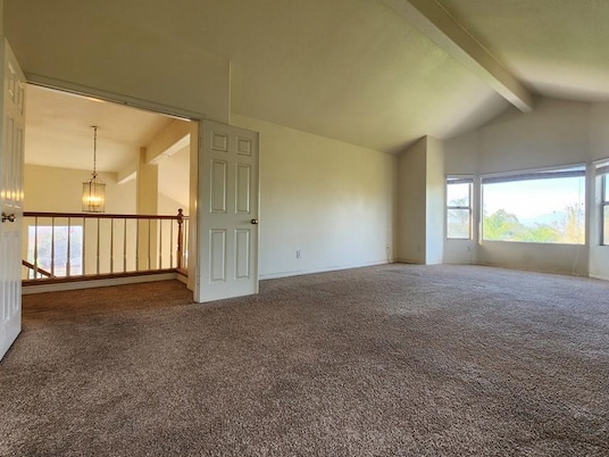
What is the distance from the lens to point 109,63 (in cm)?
304

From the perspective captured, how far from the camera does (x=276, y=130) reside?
521 cm

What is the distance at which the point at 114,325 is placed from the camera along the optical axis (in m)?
2.79

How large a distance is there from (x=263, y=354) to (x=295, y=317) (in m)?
0.86

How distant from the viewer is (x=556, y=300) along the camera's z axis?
141 inches

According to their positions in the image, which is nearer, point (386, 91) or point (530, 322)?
point (530, 322)

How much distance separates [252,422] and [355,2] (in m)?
3.79

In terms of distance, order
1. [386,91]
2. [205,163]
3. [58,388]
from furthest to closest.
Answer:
1. [386,91]
2. [205,163]
3. [58,388]

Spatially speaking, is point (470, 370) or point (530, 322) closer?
point (470, 370)

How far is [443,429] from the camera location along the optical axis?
4.39ft

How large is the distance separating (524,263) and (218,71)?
6.35 m

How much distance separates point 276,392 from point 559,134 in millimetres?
6663

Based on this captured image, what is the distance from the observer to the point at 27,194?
7949mm

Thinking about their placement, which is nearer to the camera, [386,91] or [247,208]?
[247,208]

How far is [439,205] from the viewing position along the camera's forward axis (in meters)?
6.85

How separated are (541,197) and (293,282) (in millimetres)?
5012

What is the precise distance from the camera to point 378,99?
508cm

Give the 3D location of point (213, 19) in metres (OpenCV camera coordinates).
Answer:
(-0.91, -2.09, 3.22)

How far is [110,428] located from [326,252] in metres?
4.73

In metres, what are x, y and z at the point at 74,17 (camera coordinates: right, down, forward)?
(-2.02, -1.86, 2.88)

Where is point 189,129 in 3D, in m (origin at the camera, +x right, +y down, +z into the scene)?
(-1.59, -1.38, 4.49)

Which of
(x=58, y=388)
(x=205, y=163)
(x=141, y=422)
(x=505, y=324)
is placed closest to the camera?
(x=141, y=422)

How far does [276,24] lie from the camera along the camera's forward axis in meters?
3.38
